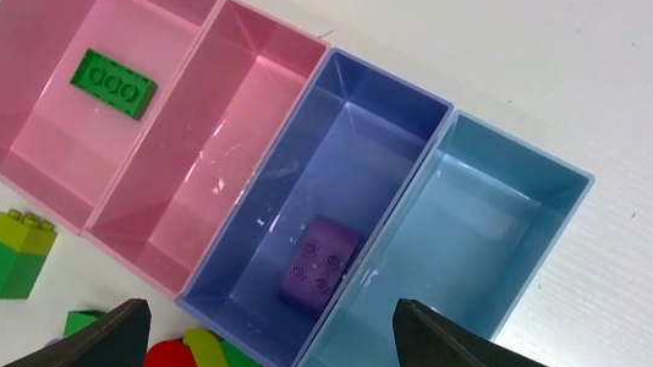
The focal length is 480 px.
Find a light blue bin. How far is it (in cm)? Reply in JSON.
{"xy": [486, 208], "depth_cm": 30.0}
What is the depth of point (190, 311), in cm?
26.2
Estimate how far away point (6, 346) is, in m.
0.37
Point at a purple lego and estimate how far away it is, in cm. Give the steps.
Pixel: (328, 245)
Endpoints: (298, 305), (339, 224)
Size in the image = sqrt((339 - 298)^2 + (305 - 224)^2) = 91 px
Actual size: about 5.7 cm
Depth = focal length * actual size / size in the image = 480 * 5.7 / 91 = 30.1 cm
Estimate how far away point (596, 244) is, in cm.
28.8
